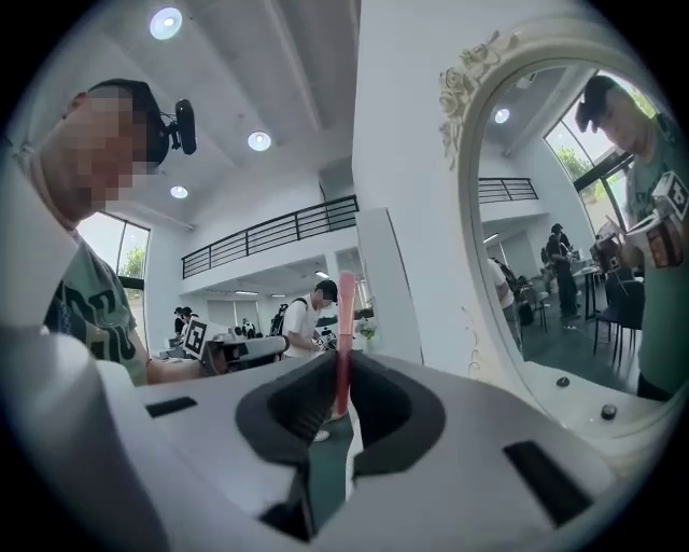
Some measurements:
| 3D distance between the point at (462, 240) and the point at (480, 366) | 0.34 m. |
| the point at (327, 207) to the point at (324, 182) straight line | 0.88 m. |
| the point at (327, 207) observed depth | 3.68 m. |
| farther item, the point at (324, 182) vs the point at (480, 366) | The point at (324, 182). |
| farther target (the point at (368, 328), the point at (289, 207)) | The point at (289, 207). |
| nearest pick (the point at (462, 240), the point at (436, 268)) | The point at (462, 240). |
